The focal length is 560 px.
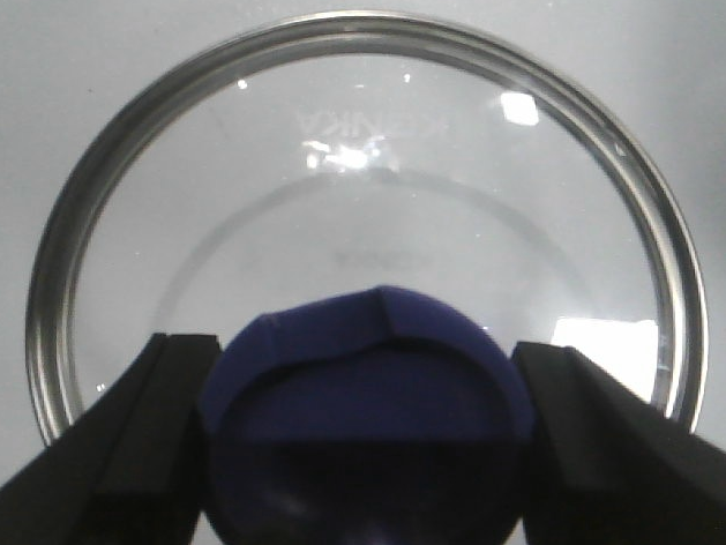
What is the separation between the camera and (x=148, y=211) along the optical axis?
192 millimetres

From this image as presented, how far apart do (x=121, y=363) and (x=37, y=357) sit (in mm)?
50

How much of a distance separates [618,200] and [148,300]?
165 millimetres

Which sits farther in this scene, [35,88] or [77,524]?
[35,88]

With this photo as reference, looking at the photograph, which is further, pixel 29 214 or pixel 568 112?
pixel 29 214

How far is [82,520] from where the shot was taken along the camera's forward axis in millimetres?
69

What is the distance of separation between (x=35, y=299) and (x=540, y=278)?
0.156 m

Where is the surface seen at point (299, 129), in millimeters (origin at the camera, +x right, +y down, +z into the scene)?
(-21, -48, 188)

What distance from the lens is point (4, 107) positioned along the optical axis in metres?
0.194

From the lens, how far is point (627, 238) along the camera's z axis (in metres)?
0.195

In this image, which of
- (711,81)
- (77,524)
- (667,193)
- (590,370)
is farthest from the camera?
(711,81)

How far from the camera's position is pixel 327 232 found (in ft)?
0.649

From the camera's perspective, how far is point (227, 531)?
0.086 meters

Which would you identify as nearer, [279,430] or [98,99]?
[279,430]

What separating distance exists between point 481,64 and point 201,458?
0.423ft

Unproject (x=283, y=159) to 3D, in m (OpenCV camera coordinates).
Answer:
(-0.027, -0.038, 0.189)

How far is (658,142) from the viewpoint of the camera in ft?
0.622

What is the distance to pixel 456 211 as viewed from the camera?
0.643 ft

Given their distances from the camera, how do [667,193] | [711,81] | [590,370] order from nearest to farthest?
[590,370], [667,193], [711,81]

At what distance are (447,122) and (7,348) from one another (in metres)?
0.175

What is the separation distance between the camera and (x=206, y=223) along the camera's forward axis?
0.193 metres

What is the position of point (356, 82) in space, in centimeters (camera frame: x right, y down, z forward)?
(-0.2, -6.3, 18.6)

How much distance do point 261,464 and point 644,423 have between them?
2.19 inches
